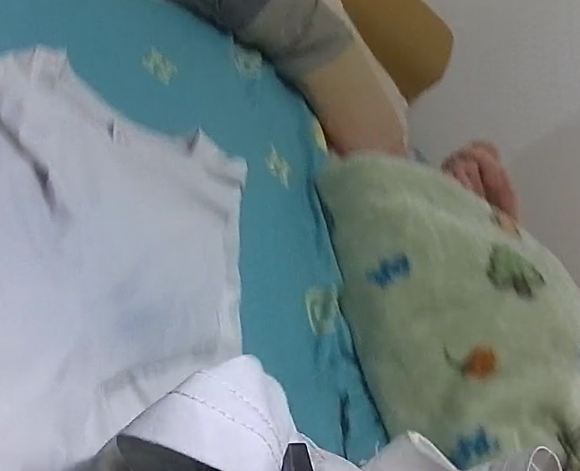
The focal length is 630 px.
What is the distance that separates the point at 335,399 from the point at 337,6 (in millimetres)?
666

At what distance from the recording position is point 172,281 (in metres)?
0.512

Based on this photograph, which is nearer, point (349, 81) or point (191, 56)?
point (191, 56)

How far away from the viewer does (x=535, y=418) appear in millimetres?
654

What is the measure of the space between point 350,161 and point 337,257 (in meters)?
0.125

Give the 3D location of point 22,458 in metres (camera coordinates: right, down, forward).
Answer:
(-0.156, 0.127, 0.323)

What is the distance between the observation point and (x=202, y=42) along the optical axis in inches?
32.95

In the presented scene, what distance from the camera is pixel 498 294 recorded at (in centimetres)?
69.1

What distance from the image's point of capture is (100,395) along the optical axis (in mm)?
390

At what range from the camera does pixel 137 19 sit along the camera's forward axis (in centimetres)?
74.5

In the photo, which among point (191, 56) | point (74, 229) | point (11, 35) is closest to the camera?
point (74, 229)

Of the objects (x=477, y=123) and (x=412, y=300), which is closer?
(x=412, y=300)

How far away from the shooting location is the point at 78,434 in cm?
36.0

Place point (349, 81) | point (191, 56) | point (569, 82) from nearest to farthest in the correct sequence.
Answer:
point (191, 56)
point (349, 81)
point (569, 82)

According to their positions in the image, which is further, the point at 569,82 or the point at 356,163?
the point at 569,82

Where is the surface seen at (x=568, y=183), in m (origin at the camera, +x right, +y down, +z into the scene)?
(0.655, -0.135, 1.366)

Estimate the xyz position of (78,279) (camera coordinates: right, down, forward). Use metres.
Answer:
(-0.154, 0.030, 0.436)

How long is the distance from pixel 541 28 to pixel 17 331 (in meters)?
1.345

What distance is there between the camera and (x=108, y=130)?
550 mm

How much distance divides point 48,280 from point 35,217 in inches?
2.02

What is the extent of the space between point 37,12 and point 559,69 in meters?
1.226

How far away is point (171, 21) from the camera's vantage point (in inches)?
31.78

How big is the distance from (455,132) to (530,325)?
93.4 centimetres
